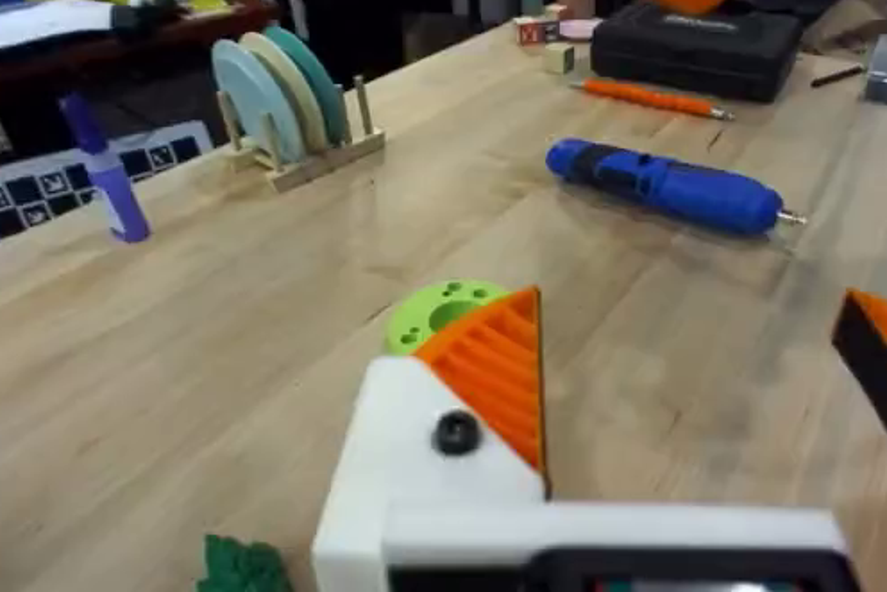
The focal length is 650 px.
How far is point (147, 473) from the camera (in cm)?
34.5
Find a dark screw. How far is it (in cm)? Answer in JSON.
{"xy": [460, 430], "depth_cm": 13.2}
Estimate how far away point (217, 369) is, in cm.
40.8
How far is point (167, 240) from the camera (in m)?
0.524
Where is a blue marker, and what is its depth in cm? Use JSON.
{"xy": [106, 170], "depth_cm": 49.0}
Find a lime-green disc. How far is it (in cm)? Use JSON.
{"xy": [451, 297], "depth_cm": 43.3}
